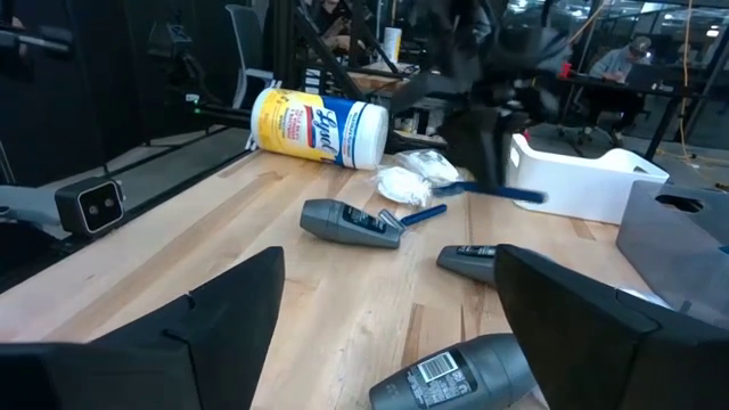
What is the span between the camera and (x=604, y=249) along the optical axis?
462 millimetres

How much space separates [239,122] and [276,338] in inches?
23.26

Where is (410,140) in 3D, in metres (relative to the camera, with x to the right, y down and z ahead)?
(0.097, -0.120, 0.732)

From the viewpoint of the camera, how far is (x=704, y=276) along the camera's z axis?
327mm

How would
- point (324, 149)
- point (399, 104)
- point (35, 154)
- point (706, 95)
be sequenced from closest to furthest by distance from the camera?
point (399, 104) < point (324, 149) < point (35, 154) < point (706, 95)

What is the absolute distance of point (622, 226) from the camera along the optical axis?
46.6 centimetres

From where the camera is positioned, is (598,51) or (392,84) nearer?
(392,84)

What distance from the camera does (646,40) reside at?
337.2cm

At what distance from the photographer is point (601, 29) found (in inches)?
136.87

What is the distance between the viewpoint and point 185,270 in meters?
0.34

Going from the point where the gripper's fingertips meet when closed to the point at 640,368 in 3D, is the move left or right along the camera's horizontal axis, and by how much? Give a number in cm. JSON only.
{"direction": "right", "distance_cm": 3.5}

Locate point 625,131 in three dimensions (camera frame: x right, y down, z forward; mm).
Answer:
(2691, -713, 3735)

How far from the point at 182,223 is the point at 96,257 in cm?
9.0

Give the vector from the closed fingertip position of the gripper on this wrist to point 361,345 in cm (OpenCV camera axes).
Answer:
(-1.0, 9.3, 17.7)

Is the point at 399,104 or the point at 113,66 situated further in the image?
the point at 113,66

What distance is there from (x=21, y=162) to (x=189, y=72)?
1999 millimetres

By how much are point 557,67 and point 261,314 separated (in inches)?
12.79

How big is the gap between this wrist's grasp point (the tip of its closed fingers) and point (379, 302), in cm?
23.5

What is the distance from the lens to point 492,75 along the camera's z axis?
333 millimetres

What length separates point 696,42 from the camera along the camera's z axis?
11.205 feet

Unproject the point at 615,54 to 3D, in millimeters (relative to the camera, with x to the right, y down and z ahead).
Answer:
(2362, -1369, 3407)

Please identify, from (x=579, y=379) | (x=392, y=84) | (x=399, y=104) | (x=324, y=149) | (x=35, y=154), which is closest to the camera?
(x=579, y=379)

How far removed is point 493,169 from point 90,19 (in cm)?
285.3

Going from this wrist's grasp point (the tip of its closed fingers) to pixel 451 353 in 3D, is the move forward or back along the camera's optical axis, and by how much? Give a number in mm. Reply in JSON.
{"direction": "forward", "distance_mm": 133}

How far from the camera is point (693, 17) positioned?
11.027 ft

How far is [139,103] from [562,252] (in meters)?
3.15

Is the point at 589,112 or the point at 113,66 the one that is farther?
the point at 589,112
